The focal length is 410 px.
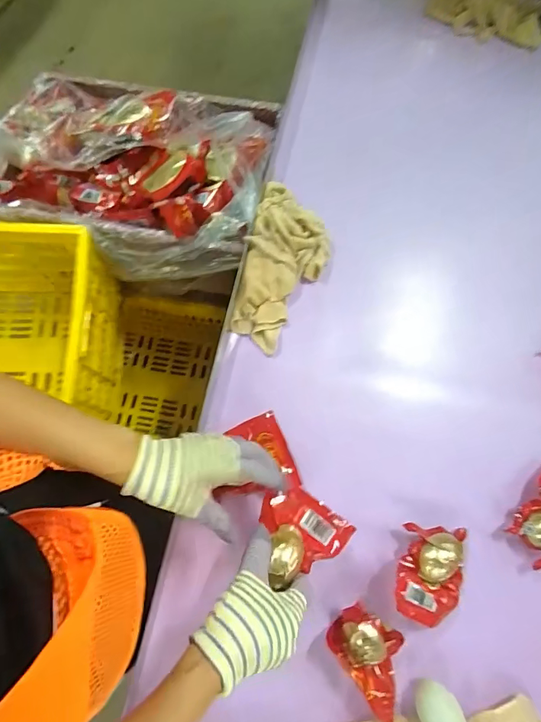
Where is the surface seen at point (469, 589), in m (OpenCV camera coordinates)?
(0.272, 0.312, 0.575)

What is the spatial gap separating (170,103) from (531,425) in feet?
2.39

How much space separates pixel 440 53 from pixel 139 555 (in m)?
0.93

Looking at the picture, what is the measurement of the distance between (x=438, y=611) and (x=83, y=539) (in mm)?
403

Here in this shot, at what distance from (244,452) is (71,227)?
17.65 inches

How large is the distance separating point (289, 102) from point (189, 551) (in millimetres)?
641

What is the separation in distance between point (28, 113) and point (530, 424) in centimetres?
93.3

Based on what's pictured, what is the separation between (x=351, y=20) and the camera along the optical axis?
70.0cm

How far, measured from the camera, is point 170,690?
321 mm

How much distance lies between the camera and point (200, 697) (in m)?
0.33

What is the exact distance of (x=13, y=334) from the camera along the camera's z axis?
2.627ft

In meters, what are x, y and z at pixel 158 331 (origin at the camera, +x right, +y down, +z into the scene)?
(-0.288, -0.076, 1.041)

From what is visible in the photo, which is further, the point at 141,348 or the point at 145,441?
the point at 141,348

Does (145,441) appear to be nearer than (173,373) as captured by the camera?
Yes

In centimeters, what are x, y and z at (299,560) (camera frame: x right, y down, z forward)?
(2.9, 19.8, 41.6)

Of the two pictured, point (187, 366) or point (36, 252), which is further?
point (187, 366)

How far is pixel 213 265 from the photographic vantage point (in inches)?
25.24

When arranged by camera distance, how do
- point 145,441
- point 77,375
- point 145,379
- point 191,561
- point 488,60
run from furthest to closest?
point 145,379 → point 488,60 → point 77,375 → point 191,561 → point 145,441

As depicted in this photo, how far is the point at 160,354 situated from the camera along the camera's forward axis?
1056 mm

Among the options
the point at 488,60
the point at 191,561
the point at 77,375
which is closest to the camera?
the point at 191,561

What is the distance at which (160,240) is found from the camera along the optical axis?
0.63 meters

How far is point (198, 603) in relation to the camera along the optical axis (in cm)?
46.5

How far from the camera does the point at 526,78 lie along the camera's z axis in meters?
0.74
